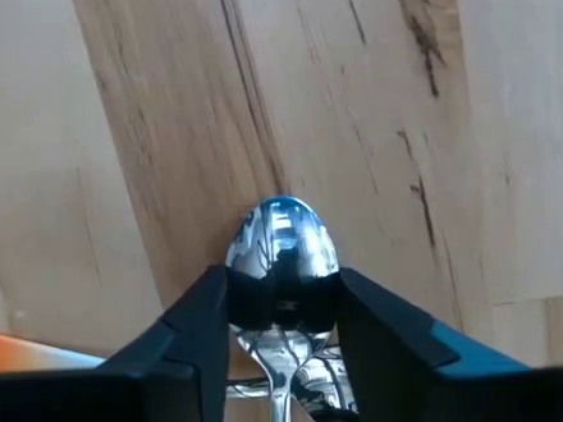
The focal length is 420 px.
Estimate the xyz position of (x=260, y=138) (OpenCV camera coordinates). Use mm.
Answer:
(-5, -17, 97)

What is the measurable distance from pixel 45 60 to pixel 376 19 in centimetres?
7.7

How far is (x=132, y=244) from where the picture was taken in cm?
10.5

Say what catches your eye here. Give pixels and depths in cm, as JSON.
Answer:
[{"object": "shiny bowl", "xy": [279, 253], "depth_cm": 9.6}]

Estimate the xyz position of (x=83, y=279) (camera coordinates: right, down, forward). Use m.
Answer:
(-0.053, 0.018, 0.108)

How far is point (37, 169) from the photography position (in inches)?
4.03

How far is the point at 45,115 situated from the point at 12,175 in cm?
1.9

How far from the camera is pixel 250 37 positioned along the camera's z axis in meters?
0.09

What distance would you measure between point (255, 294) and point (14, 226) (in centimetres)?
6.8

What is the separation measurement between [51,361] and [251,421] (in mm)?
59

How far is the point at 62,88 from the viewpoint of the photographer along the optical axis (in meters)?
0.10

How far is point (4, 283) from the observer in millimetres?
111

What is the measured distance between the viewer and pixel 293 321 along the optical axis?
98 mm

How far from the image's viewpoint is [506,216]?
0.320 feet

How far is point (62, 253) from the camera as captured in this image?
0.11 meters
